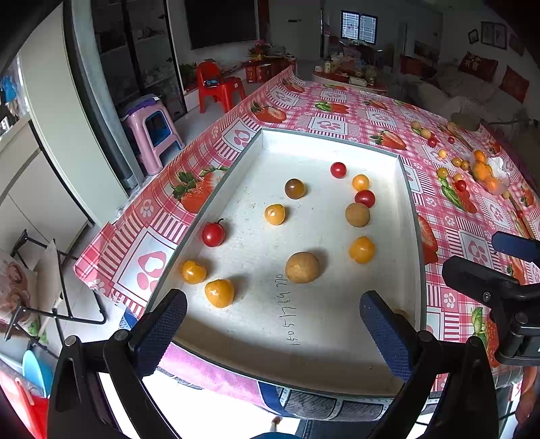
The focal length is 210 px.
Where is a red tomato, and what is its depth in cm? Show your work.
Location: (212, 232)
Edges: (211, 222), (215, 246)
Size in the image = √((215 - 211)² + (246 - 222)²) = 24 px
Real size ≈ 2.3 cm
Depth = focal length × real size / size in the image = 210 × 2.3 / 24 = 20.1 cm
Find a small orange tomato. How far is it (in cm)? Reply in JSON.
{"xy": [194, 273], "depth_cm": 16.6}
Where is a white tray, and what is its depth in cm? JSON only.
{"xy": [330, 354], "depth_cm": 13.7}
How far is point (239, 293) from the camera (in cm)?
17.1
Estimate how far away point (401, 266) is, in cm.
17.9
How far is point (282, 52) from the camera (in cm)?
268.9
